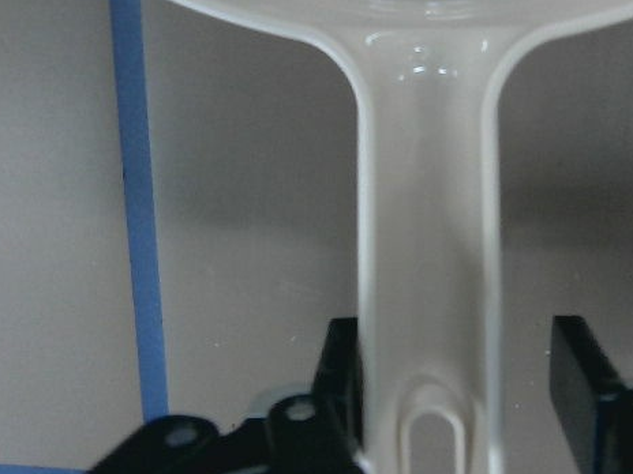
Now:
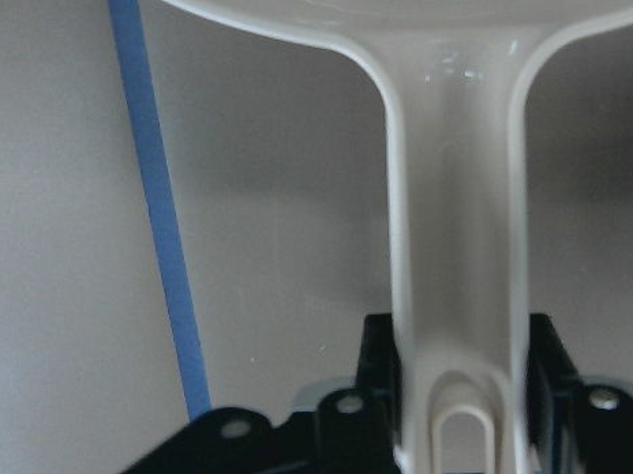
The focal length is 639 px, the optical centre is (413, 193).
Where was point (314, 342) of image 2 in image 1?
[288, 340]
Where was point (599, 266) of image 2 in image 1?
[591, 277]
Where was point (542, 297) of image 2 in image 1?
[530, 307]
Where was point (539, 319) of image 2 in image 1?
on the gripper
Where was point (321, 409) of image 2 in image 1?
on the gripper
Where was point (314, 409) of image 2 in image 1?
on the gripper
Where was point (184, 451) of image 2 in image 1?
on the gripper
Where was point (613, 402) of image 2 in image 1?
on the gripper
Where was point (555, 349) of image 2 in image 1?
on the gripper
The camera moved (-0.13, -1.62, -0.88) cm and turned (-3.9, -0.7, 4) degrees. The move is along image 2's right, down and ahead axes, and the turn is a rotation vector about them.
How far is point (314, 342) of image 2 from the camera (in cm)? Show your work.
Match in image 1: (288, 340)
Lens distortion: small
Without the rotation = (288, 340) rotated by (3.9, 0.7, -4) degrees = (307, 303)
Shift in y = 303 - 342 = -39 px
Pixels from centre = 303 - 193 = 110 px
Depth = (focal length × move down - pixels from centre × move ahead) / shift = (639 × (-1.62) - 110 × (-0.88)) / (-39) = (-1035.18 - (-96.8)) / (-39) = -938.38 / (-39) = 24.1 cm
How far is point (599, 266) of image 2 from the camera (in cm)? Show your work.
Match in image 1: (591, 277)
Lens distortion: small
Without the rotation = (591, 277) rotated by (3.9, 0.7, -4) degrees = (602, 221)
Shift in y = 221 - 266 = -45 px
Pixels from centre = 221 - 193 = 28 px
Depth = (focal length × move down - pixels from centre × move ahead) / shift = (639 × (-1.62) - 28 × (-0.88)) / (-45) = (-1035.18 - (-24.64)) / (-45) = -1010.54 / (-45) = 22.5 cm
